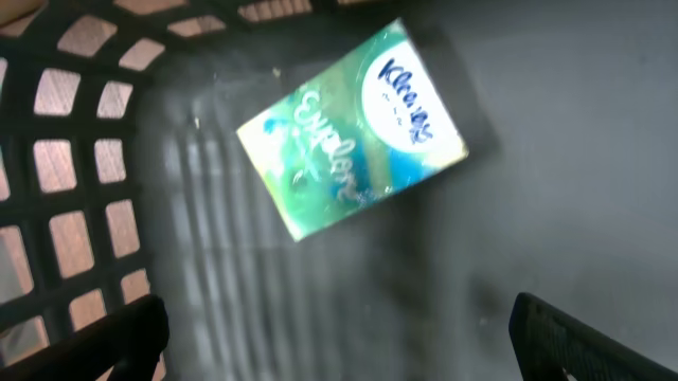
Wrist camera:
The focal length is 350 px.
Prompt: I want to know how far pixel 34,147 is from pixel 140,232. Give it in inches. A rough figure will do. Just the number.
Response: 2

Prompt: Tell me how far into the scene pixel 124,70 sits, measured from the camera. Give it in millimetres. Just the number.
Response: 143

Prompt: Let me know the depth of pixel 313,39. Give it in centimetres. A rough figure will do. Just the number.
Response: 14

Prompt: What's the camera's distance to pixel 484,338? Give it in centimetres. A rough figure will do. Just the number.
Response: 15

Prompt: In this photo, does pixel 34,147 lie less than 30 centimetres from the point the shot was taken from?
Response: Yes.

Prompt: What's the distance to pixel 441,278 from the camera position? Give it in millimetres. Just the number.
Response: 154

